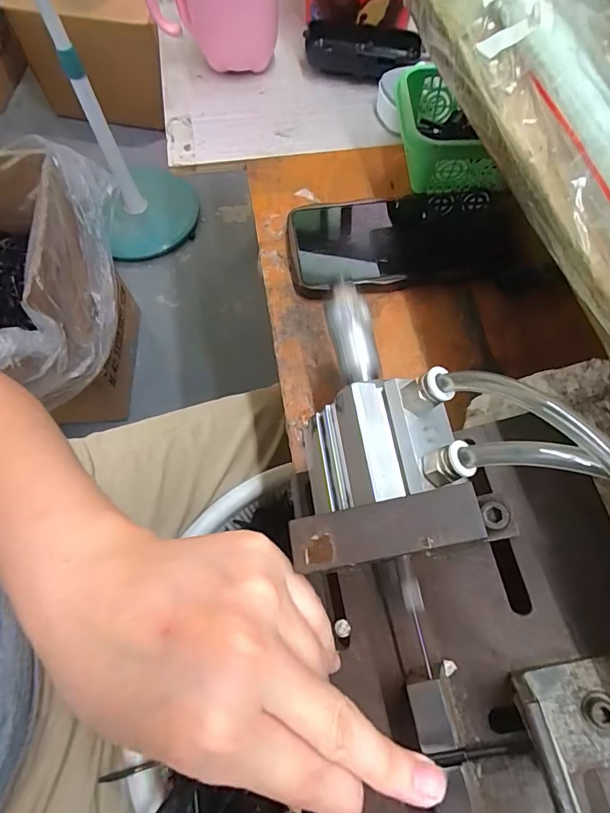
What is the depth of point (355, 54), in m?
0.417
